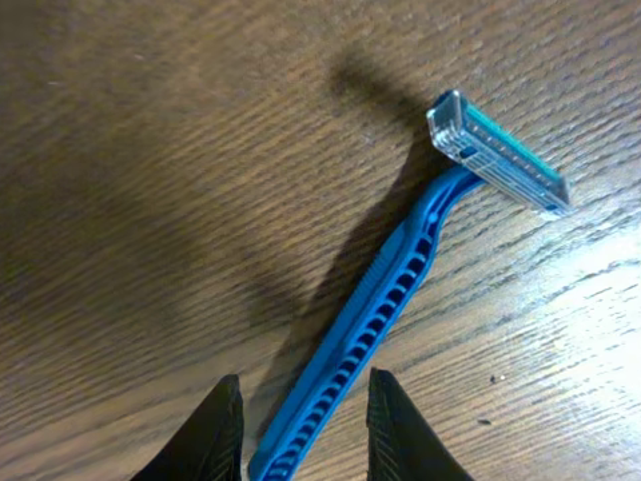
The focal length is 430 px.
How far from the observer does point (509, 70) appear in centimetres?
10.5

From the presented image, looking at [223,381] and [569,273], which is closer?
[223,381]

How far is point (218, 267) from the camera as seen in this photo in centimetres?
11.7

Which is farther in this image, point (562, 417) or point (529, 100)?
point (562, 417)

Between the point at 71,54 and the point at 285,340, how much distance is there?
9.3 cm

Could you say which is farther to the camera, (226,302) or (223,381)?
(226,302)

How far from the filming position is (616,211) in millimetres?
113

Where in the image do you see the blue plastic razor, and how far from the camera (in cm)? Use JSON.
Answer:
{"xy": [399, 286], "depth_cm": 10.9}

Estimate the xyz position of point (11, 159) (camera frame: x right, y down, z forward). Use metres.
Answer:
(-0.083, -0.022, 0.110)

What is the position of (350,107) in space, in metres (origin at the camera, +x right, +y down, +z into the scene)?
(0.007, -0.033, 0.107)

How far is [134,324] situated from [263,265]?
0.138 ft

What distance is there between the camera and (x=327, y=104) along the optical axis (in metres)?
0.107

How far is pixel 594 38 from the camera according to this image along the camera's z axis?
104 mm

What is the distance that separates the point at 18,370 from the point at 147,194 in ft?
0.232

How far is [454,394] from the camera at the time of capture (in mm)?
126

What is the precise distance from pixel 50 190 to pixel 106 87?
32 mm

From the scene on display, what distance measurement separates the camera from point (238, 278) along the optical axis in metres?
0.118

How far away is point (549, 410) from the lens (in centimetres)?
12.7
